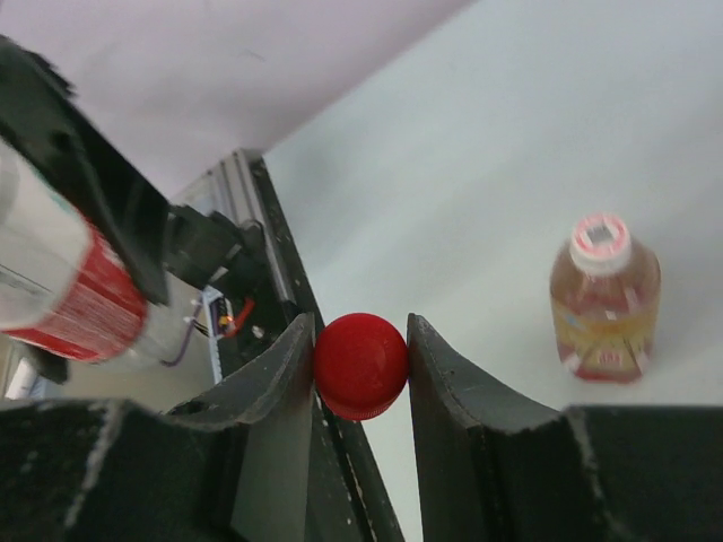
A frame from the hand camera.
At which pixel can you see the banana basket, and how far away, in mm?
No banana basket in this image.
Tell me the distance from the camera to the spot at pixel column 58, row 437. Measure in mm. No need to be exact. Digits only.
33
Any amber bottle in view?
Yes.
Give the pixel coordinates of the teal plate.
Can't see any teal plate.
